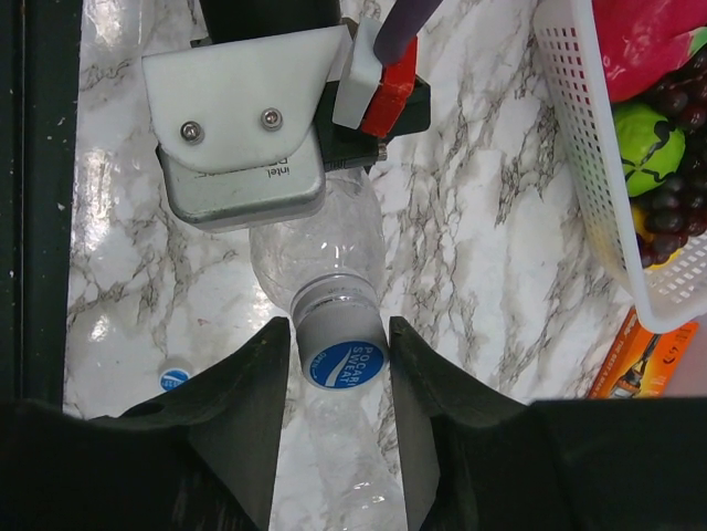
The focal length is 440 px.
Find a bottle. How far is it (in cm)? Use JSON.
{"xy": [317, 264], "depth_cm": 15.5}
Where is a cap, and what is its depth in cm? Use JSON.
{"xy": [343, 342], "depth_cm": 13.3}
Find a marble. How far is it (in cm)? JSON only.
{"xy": [494, 276], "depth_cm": 46.6}
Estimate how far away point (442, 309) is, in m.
0.464
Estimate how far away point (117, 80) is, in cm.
31.2
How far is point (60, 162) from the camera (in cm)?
32.8
